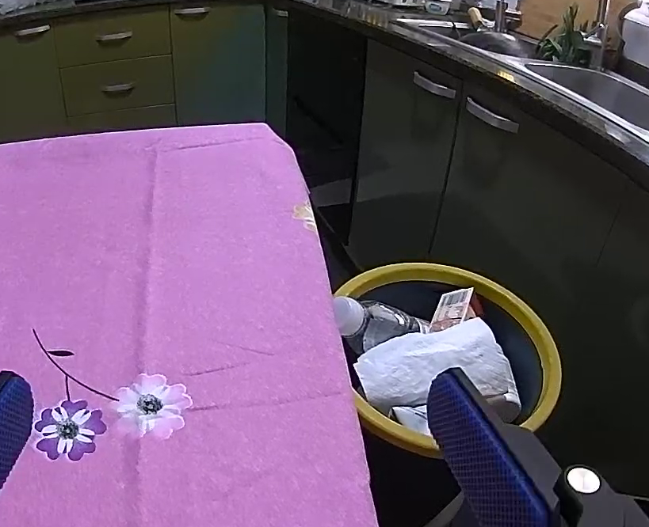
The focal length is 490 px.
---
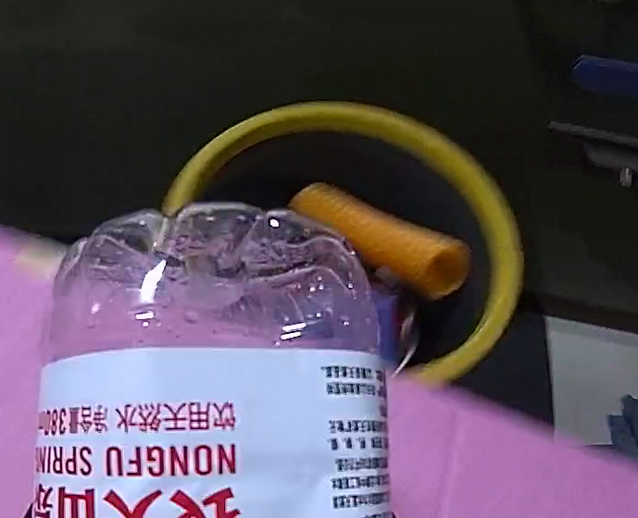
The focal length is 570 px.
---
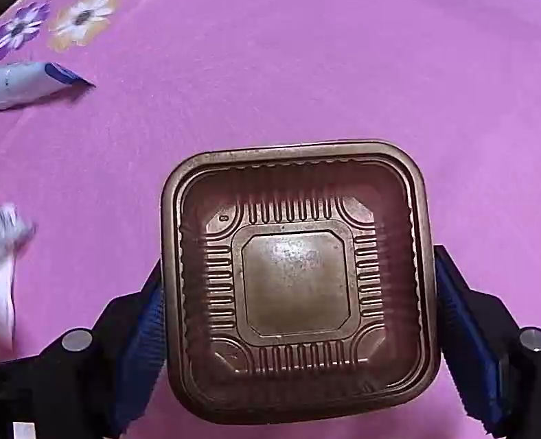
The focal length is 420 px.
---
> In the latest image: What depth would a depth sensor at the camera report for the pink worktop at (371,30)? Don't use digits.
nine inches
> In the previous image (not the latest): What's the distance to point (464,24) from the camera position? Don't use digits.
twenty-four inches
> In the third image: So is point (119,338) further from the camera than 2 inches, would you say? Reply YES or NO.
YES
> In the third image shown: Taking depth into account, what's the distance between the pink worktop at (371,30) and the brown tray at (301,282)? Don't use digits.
seven inches
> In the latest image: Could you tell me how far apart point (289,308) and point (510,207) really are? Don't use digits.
five inches
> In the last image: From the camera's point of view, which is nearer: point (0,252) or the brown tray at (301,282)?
the brown tray at (301,282)
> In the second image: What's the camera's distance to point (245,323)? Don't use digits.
three inches
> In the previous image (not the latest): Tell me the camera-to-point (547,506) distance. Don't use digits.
nine inches
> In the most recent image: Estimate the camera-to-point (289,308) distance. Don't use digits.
four inches
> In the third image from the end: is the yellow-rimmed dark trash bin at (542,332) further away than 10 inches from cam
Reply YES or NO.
YES
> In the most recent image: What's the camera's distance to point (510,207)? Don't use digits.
seven inches
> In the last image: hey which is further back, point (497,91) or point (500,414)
point (497,91)
